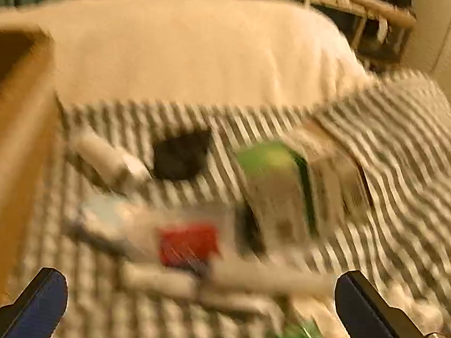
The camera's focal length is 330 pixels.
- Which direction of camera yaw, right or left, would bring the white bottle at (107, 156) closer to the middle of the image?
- left
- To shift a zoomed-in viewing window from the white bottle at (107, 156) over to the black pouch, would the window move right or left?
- right
